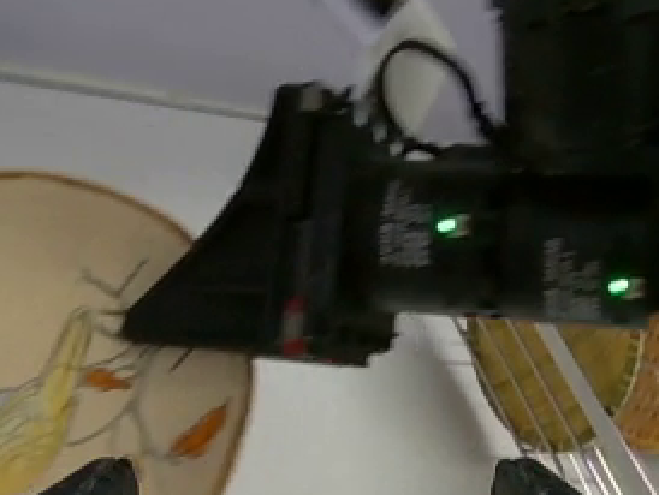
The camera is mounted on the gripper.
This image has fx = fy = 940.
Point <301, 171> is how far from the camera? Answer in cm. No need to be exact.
34 cm

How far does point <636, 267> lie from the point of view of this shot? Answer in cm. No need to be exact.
30 cm

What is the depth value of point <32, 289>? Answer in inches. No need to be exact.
15 in

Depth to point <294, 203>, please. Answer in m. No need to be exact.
0.34 m

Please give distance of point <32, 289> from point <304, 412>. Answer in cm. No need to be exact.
25 cm

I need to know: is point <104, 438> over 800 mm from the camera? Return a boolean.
false

